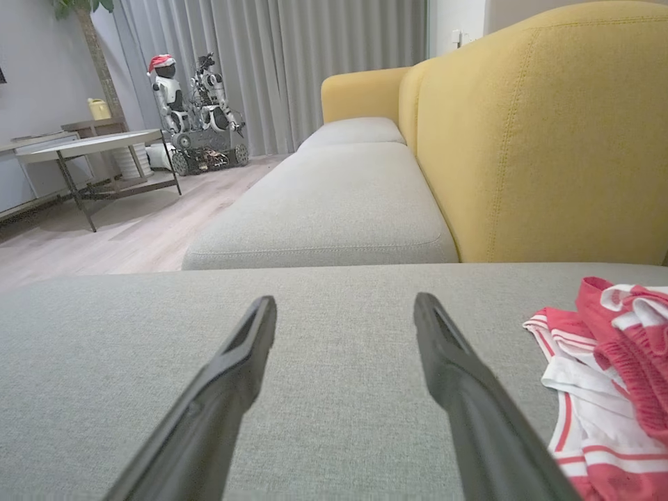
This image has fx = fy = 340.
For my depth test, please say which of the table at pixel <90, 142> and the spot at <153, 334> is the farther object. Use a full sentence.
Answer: In terms of distance to the camera, between the table at pixel <90, 142> and the spot at <153, 334> the larger belongs to the table at pixel <90, 142>.
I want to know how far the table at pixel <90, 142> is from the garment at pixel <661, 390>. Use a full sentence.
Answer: The table at pixel <90, 142> and the garment at pixel <661, 390> are 101.0 inches apart.
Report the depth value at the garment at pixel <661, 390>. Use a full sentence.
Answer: The range from the camera to the garment at pixel <661, 390> is 7.2 inches.
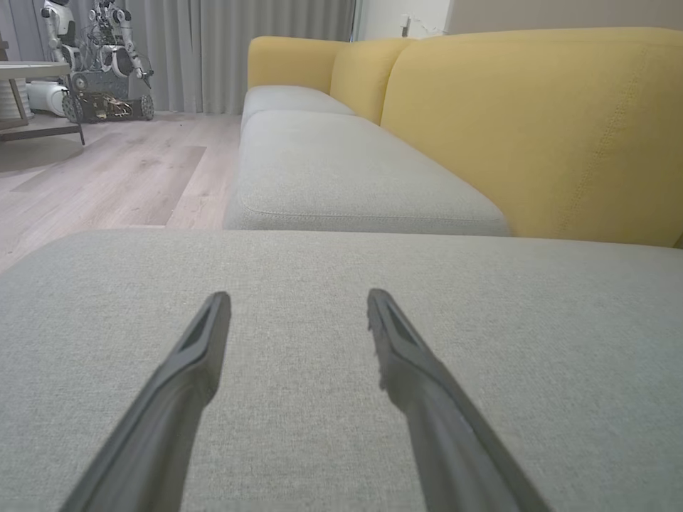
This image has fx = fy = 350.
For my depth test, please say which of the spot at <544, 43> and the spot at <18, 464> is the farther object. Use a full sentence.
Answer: In terms of distance to the camera, between the spot at <544, 43> and the spot at <18, 464> the larger belongs to the spot at <544, 43>.
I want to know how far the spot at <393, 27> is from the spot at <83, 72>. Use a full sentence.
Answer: The spot at <393, 27> and the spot at <83, 72> are 92.5 inches apart.
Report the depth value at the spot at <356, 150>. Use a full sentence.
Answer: The range from the camera to the spot at <356, 150> is 36.4 inches.
